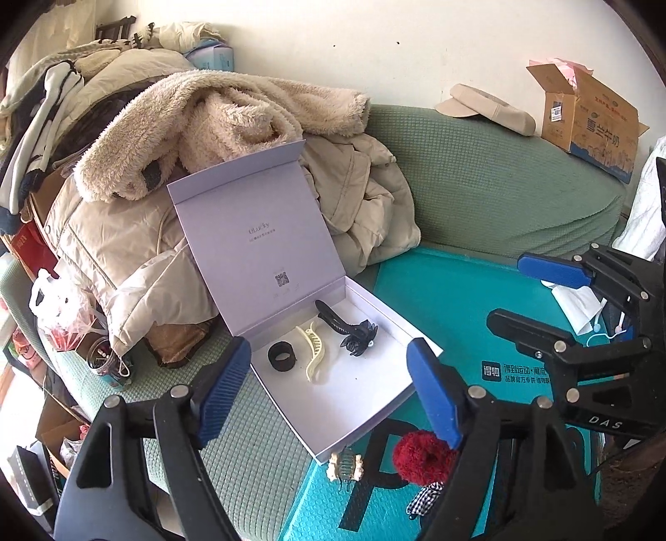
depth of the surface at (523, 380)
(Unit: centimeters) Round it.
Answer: 38 centimeters
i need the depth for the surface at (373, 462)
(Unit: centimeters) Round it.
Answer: 31 centimeters
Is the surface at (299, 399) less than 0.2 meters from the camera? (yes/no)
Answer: No
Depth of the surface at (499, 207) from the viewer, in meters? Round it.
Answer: 0.64 meters
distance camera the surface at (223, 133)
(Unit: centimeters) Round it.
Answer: 37 centimeters
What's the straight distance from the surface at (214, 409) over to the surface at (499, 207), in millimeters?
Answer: 820 millimeters
